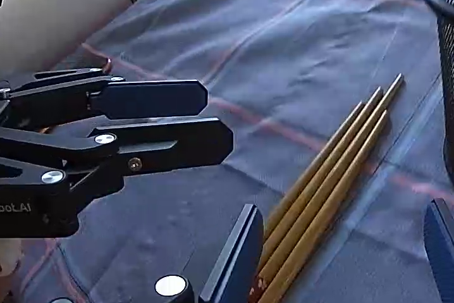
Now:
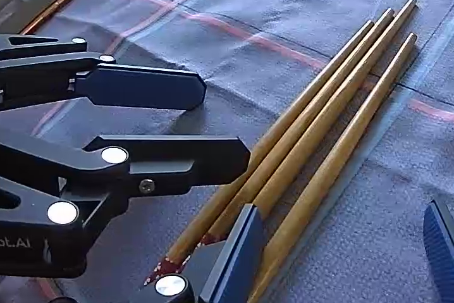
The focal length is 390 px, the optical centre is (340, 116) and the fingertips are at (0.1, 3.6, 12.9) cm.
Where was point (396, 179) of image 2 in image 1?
[377, 246]
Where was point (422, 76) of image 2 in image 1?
[404, 151]
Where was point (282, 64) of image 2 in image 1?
[287, 147]
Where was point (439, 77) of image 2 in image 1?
[419, 151]
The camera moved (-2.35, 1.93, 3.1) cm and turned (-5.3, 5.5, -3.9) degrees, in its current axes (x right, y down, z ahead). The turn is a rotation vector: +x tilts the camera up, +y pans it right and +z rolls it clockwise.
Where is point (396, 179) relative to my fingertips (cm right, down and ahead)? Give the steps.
Same point in image 1: (377, 246)
Lens distortion: small
Corrected for the turn = (377, 246) rotated by (5.3, -5.5, 3.9) degrees = (332, 208)
Shift in x = 332 - 396 = -64 px
Pixels from centre = 332 - 340 = -8 px
Depth = (focal length * move right - pixels from centre * move ahead) / shift = (390 * (-2.35) - (-8) * 3.1) / (-64) = (-916.5 - (-24.8)) / (-64) = -891.7 / (-64) = 13.9 cm
Right of the camera = (x - centre x) * depth / focal length = (396 - 340) * 13.9 / 390 = 2.0 cm
Down from the camera = (y - centre y) * depth / focal length = (179 - 116) * 13.9 / 390 = 2.2 cm
Offset = (right, down, depth) - fingertips = (2.0, 2.2, 13.9) - (0.1, 3.6, 12.9) = (1.9, -1.4, 1.0) cm
Between the fingers? maybe
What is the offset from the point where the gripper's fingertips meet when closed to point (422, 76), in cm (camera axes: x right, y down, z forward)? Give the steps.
Same point in image 1: (404, 151)
Lens distortion: small
Corrected for the turn = (404, 151) rotated by (5.3, -5.5, 3.9) degrees = (365, 118)
Shift in x = 365 - 422 = -57 px
Pixels from centre = 365 - 340 = 25 px
Depth = (focal length * move right - pixels from centre * move ahead) / shift = (390 * (-2.35) - 25 * 3.1) / (-57) = (-916.5 - 77.5) / (-57) = -994 / (-57) = 17.4 cm
Right of the camera = (x - centre x) * depth / focal length = (422 - 340) * 17.4 / 390 = 3.7 cm
Down from the camera = (y - centre y) * depth / focal length = (76 - 116) * 17.4 / 390 = -1.8 cm
Offset = (right, down, depth) - fingertips = (3.7, -1.8, 17.4) - (0.1, 3.6, 12.9) = (3.6, -5.4, 4.5) cm
Between the fingers? no
